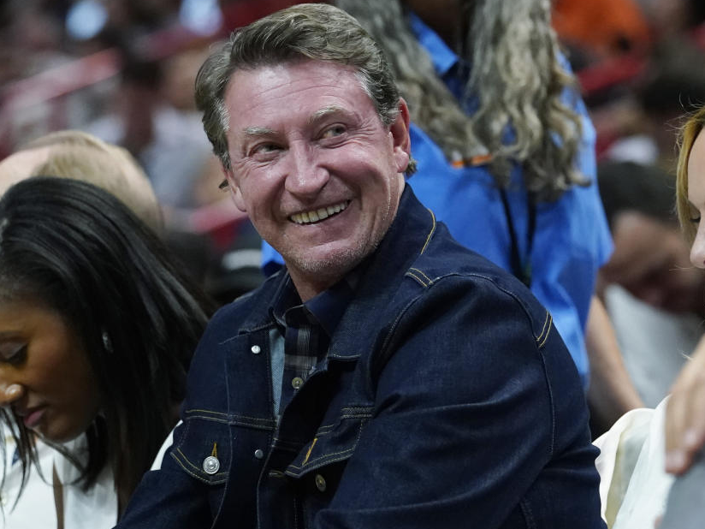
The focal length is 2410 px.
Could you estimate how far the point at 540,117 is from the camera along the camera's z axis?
17.0ft

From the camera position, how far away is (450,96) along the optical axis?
5179mm

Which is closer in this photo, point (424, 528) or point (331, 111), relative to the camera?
point (424, 528)

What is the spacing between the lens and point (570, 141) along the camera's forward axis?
5146 mm

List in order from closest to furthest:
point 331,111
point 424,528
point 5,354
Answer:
point 424,528, point 331,111, point 5,354

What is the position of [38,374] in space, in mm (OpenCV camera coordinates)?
(-611, 214, 4707)

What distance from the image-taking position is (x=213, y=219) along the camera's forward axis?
11653mm

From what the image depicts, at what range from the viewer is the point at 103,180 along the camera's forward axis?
5.62 metres

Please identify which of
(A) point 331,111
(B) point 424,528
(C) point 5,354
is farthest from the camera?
(C) point 5,354

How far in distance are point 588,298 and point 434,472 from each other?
2.16 m

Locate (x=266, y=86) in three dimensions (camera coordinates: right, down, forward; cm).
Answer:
(-14, -29, 392)

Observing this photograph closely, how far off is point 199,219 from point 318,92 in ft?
25.5

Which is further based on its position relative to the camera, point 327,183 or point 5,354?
point 5,354

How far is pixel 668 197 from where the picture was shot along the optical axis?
7732mm

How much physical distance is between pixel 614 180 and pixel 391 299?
4337 millimetres

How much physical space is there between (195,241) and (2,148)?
8.13 m

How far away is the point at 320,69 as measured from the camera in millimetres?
3921

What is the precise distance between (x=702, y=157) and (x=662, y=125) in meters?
5.55

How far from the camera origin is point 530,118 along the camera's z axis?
5.08 m

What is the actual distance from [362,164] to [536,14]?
1518 mm

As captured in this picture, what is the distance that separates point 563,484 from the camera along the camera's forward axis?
3.56 m

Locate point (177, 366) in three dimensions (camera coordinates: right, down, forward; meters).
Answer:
(-0.36, 0.21, 4.92)

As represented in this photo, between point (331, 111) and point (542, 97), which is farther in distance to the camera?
point (542, 97)
